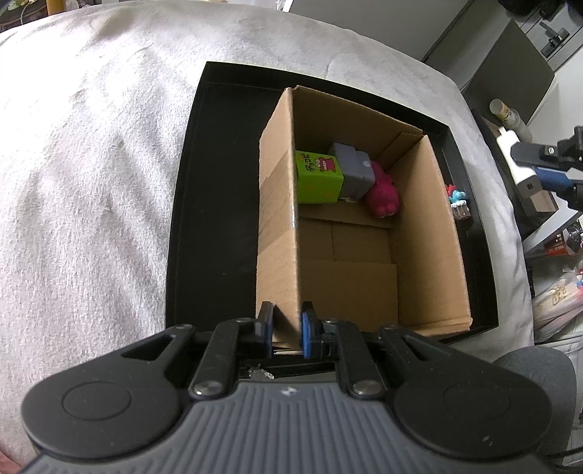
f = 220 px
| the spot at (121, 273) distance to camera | 17.9 cm |
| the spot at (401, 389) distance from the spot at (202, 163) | 24.6 cm |
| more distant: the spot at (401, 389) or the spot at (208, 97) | the spot at (208, 97) |
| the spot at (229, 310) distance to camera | 19.8 cm |
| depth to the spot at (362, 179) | 21.5 cm |
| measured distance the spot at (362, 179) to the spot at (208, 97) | 21.6 cm |
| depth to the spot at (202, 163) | 23.2 cm |
